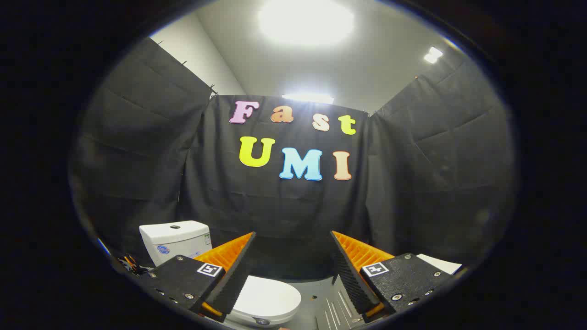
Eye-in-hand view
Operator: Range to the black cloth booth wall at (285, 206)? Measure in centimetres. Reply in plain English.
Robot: Measured from the camera, the black cloth booth wall at (285, 206) is 112.5cm away.
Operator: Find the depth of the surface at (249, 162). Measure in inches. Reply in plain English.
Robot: In camera coordinates, the surface at (249, 162) has a depth of 48.9in.
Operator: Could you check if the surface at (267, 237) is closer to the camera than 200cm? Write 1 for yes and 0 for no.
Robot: 1
